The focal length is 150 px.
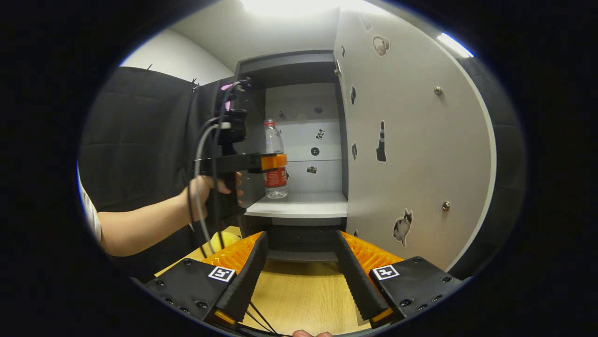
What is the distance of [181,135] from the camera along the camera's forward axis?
72.4 centimetres

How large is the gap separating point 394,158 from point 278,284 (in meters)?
0.588

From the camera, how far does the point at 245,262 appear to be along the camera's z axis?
8.4cm

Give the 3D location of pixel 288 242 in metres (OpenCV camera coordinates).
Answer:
(-0.050, 0.334, 0.560)

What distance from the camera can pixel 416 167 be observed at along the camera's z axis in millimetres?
109

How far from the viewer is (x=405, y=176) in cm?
12.9

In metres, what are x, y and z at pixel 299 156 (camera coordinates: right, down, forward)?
(-0.002, -0.079, 0.666)

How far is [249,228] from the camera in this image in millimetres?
483

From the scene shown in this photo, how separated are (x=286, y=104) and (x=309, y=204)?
0.514 meters

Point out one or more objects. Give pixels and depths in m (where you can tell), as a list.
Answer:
- white cabinet door (411,140): 0.113 m
- wooden table (299,290)
- bottle (274,140)

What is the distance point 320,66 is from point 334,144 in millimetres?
385

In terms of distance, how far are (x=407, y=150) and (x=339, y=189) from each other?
559 millimetres

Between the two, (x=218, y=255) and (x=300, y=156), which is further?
(x=300, y=156)

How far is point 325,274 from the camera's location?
45.5 centimetres

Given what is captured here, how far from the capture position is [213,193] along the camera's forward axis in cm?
19.5

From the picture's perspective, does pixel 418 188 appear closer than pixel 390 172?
Yes

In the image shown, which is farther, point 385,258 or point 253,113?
point 253,113

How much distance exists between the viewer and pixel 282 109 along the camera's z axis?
64.0cm
